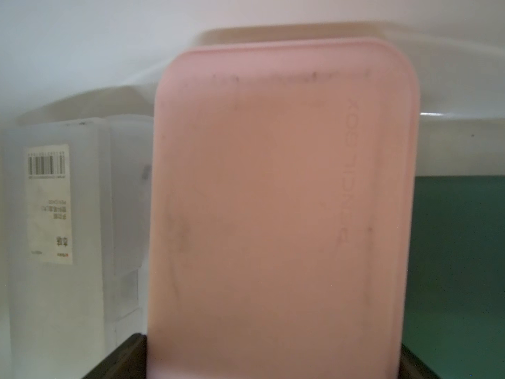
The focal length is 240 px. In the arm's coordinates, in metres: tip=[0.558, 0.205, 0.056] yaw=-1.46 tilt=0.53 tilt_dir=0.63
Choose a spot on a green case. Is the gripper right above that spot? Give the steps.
Green case: at (497, 273)
Going straight down, the gripper lands at: (257, 346)
Gap right in the image ~ 0.088 m
Gap up in the image ~ 0.029 m
Image right, in the arm's axes = (cos(yaw), sin(yaw)) = (cos(-1.46), sin(-1.46)) = (0.111, -0.994)
Image up, in the arm's axes = (-sin(yaw), cos(yaw)) = (0.994, 0.111)
Move = gap right * image right + gap up * image up = 0.088 * (0.111, -0.994) + 0.029 * (0.994, 0.111) = (0.039, -0.084) m
Target = tip + move = (0.558, 0.205) + (0.039, -0.084) = (0.597, 0.121) m
Distance to move = sqrt(0.039**2 + (-0.084)**2) = 0.093 m
Lined up (within 0.02 m)? 0.093 >= 0.02, so no
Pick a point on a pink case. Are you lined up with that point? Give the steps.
Pink case: at (277, 200)
Going straight down, the gripper lands at: (257, 346)
Gap right in the image ~ 0.010 m
Gap up in the image ~ 0.054 m
Image right, in the arm's axes = (cos(yaw), sin(yaw)) = (cos(-1.46), sin(-1.46)) = (0.111, -0.994)
Image up, in the arm's axes = (-sin(yaw), cos(yaw)) = (0.994, 0.111)
Move = gap right * image right + gap up * image up = 0.010 * (0.111, -0.994) + 0.054 * (0.994, 0.111) = (0.055, -0.004) m
Target = tip + move = (0.558, 0.205) + (0.055, -0.004) = (0.613, 0.201) m
Distance to move = sqrt(0.055**2 + (-0.004)**2) = 0.055 m
Lined up (within 0.02 m)? 0.055 >= 0.02, so no
